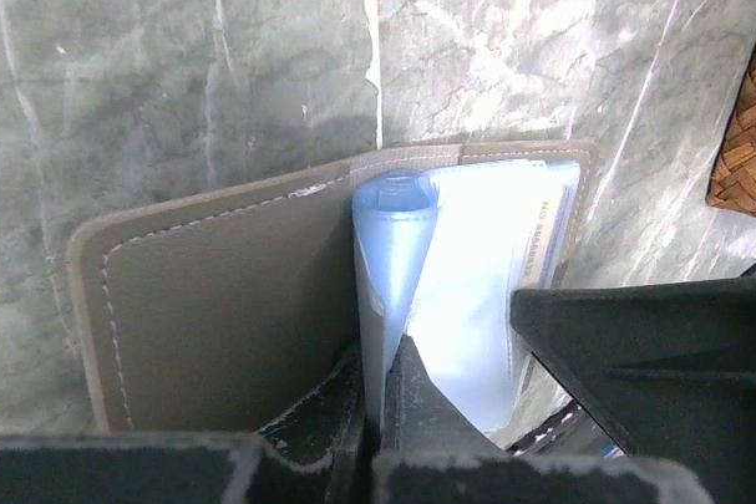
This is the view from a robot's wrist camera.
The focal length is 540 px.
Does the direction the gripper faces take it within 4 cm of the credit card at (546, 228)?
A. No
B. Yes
A
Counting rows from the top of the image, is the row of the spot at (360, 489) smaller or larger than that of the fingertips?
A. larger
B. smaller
A
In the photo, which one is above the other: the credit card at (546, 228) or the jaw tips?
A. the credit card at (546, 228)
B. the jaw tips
A
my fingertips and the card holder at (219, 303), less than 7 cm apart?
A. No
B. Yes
B
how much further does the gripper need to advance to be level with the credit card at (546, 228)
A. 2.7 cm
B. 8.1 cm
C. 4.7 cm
C
